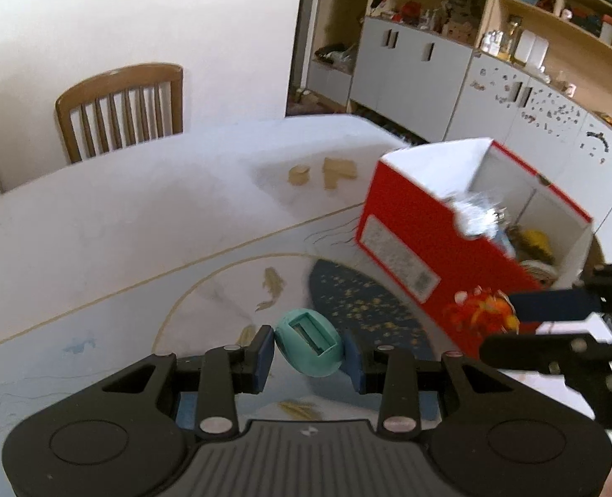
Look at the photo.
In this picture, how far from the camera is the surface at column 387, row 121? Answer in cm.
It's 243.9cm away.
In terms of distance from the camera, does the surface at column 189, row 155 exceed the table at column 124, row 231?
Yes.
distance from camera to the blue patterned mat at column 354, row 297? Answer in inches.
Somewhere near 11.7in.
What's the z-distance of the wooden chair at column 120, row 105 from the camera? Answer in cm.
I'd say 88.0cm.
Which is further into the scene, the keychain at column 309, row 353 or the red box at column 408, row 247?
the red box
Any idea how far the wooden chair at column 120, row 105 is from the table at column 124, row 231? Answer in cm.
They're about 86.6cm apart.
